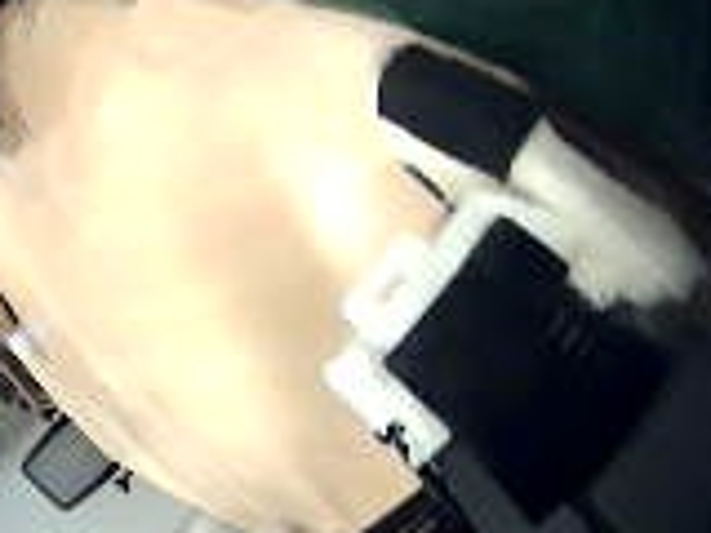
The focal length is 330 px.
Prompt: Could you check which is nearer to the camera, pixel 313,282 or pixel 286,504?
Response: Pixel 313,282

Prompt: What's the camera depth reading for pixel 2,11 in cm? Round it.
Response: 7 cm

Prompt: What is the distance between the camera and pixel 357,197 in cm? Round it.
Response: 8 cm

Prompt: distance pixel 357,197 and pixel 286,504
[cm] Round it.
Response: 24 cm

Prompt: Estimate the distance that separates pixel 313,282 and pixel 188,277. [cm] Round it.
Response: 5 cm

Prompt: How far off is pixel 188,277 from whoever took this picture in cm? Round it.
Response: 12 cm

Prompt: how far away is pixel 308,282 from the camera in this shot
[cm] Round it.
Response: 10 cm

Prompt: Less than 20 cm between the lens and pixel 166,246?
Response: Yes

